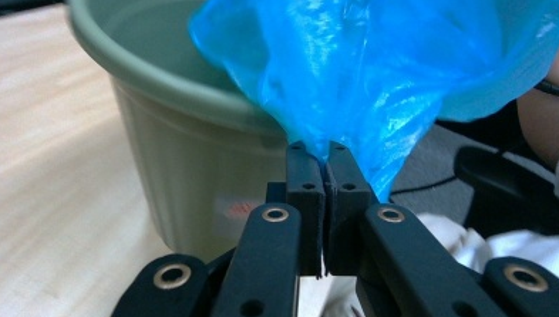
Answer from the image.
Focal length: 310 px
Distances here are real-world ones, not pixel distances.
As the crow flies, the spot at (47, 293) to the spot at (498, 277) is 29cm.
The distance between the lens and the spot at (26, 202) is 28cm.
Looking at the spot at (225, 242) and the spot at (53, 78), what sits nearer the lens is the spot at (225, 242).
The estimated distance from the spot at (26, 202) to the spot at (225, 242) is 20cm.
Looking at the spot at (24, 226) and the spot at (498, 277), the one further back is the spot at (24, 226).
